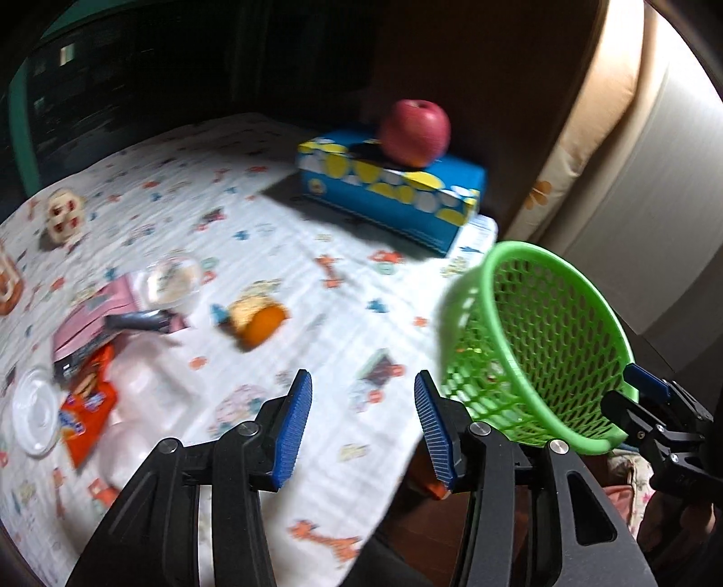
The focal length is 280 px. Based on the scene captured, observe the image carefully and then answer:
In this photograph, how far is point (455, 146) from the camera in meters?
0.36

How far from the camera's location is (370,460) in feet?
0.58

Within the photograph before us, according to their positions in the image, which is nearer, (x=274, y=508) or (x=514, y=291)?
(x=274, y=508)

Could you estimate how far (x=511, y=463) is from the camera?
0.194 ft

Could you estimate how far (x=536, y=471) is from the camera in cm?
6.1

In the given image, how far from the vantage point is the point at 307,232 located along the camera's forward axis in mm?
323

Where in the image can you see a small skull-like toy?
[64, 216]

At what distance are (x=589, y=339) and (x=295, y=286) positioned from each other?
40.9cm

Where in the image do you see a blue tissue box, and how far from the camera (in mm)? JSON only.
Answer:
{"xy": [392, 198], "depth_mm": 297}

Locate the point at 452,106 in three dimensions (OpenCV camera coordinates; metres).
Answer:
(0.137, -0.299, 0.319)

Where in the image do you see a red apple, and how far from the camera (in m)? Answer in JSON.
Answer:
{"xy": [415, 130], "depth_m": 0.246}

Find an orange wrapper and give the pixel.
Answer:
(85, 401)

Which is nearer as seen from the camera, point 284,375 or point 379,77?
point 284,375

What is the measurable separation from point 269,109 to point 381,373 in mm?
780

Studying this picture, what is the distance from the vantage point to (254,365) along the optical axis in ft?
0.70

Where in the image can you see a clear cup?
(174, 279)

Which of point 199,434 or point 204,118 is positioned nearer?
point 199,434

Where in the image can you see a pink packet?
[96,319]

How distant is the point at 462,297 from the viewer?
28.8 centimetres

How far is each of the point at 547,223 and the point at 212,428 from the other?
975 millimetres

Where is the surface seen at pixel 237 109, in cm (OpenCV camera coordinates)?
(-35.3, -56.5, 59.1)

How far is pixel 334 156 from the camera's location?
29.4 centimetres

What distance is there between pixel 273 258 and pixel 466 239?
0.26 m
